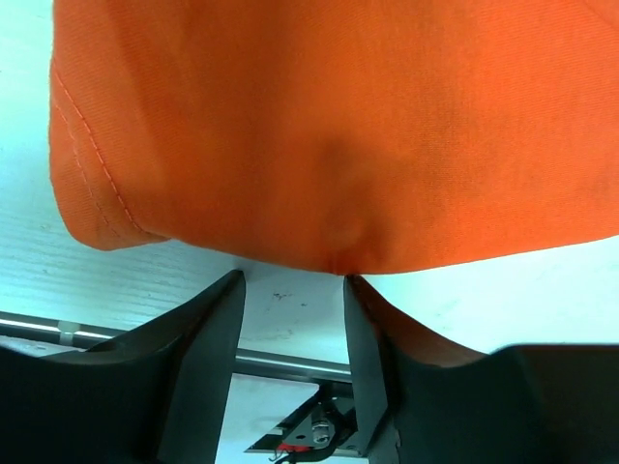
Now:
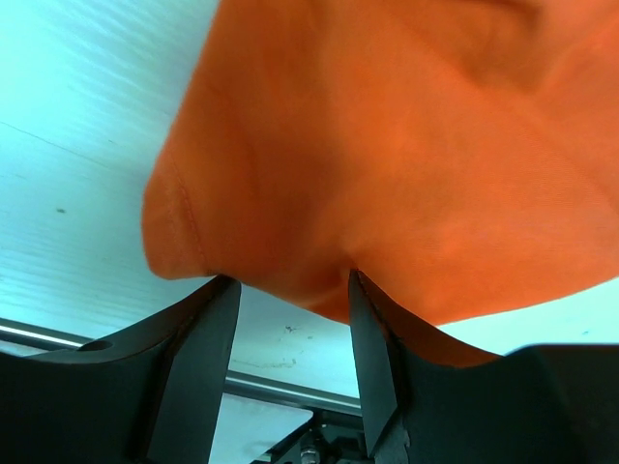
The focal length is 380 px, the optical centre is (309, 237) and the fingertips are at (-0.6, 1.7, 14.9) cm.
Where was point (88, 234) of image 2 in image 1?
[11, 198]
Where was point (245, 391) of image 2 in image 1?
[242, 367]
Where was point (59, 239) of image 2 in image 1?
out of view
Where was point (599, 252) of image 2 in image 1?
out of view
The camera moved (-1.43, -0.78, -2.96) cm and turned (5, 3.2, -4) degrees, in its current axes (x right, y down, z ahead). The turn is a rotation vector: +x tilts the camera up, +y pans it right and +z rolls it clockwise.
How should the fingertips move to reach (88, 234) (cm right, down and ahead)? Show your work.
Same point in image 1: (11, 198)
Lens distortion: small
Without the rotation = (11, 198) rotated by (-5, -3.2, 4) degrees = (-20, 208)
Shift in x = -20 - 88 = -108 px
Pixels from centre = -20 - 309 = -329 px
Depth = (focal length * move right - pixels from centre * move ahead) / shift = (380 * (-1.43) - (-329) * (-2.96)) / (-108) = (-543.4 - 973.84) / (-108) = -1517.24 / (-108) = 14.0 cm
Right of the camera = (x - centre x) * depth / focal length = (88 - 309) * 14.0 / 380 = -8.1 cm
Down from the camera = (y - centre y) * depth / focal length = (234 - 237) * 14.0 / 380 = -0.1 cm
From the fingertips = (right, down, depth) - fingertips = (-8.1, -0.1, 14.0) - (-0.6, 1.7, 14.9) = (-7.5, -1.8, -0.9) cm
Between the fingers? no
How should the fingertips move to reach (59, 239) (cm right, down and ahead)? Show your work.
Same point in image 1: out of view, so can't triangulate
Estimated depth ~ 13.9 cm
Right of the camera ~ -9.3 cm
Down from the camera ~ 0.1 cm
From the fingertips = (right, down, depth) - fingertips = (-9.3, 0.1, 13.9) - (-0.6, 1.7, 14.9) = (-8.7, -1.6, -1.0) cm
Between the fingers? no
